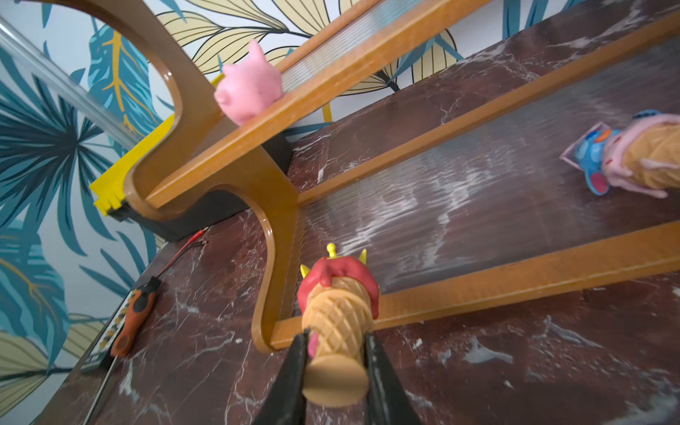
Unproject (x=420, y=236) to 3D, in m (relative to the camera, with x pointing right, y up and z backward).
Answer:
(0.074, -0.021, -0.222)

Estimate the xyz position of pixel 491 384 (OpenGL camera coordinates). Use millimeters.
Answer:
(87, -92, -141)

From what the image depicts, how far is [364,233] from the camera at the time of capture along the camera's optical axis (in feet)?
0.854

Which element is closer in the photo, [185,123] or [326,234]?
[185,123]

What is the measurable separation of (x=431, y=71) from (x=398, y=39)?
398 millimetres

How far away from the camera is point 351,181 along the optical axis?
312 millimetres

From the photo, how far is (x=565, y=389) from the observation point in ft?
0.415

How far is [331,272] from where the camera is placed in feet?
0.369

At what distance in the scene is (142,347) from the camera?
34.7cm

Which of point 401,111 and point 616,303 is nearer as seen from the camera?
point 616,303

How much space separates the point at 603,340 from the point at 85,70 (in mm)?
895

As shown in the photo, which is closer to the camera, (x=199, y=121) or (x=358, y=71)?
(x=358, y=71)

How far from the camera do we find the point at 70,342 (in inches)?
18.88

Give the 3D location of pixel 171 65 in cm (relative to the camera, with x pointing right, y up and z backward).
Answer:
(-14.7, 12.0, -20.3)

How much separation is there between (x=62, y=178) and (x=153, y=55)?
0.569m

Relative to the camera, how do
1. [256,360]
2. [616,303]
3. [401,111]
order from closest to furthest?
1. [616,303]
2. [256,360]
3. [401,111]

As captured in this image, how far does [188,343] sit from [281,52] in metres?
0.467

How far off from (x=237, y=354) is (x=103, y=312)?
0.521 m

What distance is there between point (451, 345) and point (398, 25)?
17.4 cm

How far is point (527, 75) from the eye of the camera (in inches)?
11.29

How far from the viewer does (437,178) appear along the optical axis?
0.255 meters

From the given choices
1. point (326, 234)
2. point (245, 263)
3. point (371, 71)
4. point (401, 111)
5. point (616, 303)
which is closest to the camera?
point (371, 71)

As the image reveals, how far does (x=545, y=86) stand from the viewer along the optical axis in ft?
0.765
